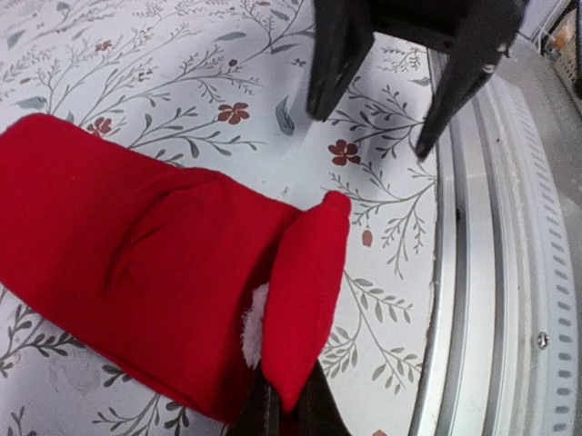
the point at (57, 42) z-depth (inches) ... 6.7
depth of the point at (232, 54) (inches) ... 7.3
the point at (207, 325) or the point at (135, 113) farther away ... point at (135, 113)
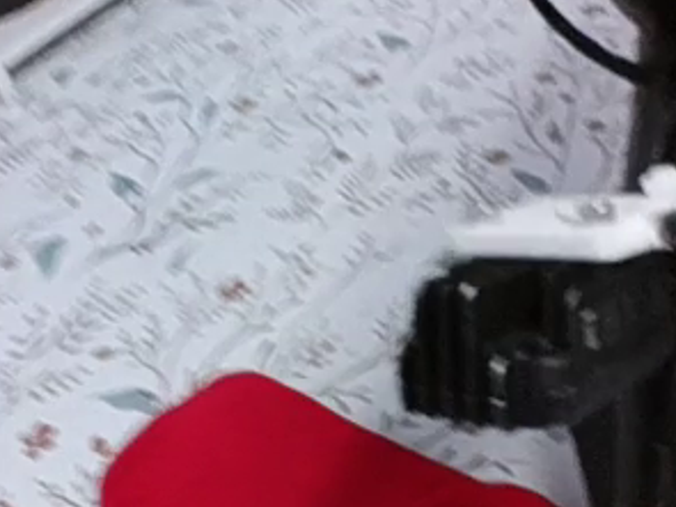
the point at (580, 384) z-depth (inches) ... 4.6
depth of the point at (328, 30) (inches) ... 20.6
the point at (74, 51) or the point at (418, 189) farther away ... point at (74, 51)
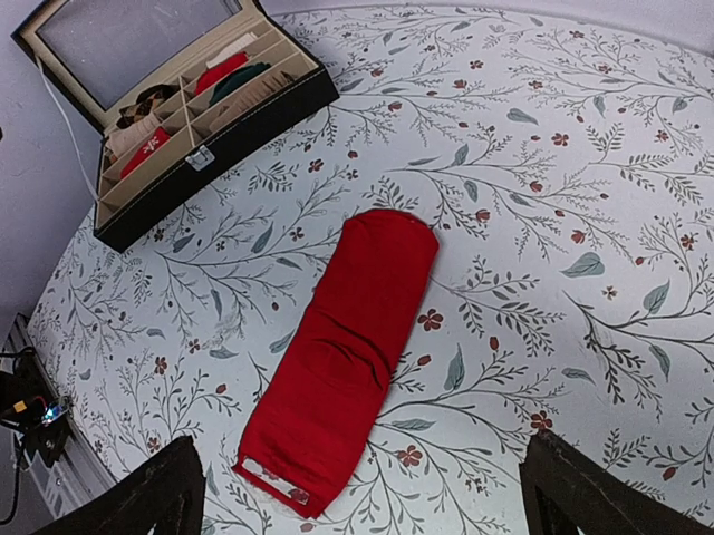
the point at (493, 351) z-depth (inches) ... 9.5
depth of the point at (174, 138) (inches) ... 16.3
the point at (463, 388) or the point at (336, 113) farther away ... point at (336, 113)
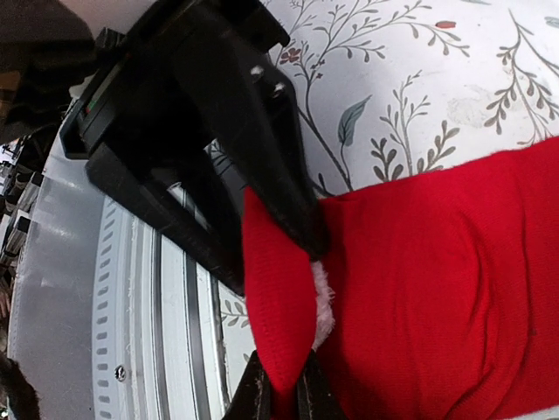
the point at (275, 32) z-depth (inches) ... 4.6
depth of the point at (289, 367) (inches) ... 2.8
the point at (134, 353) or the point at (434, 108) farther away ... point at (134, 353)
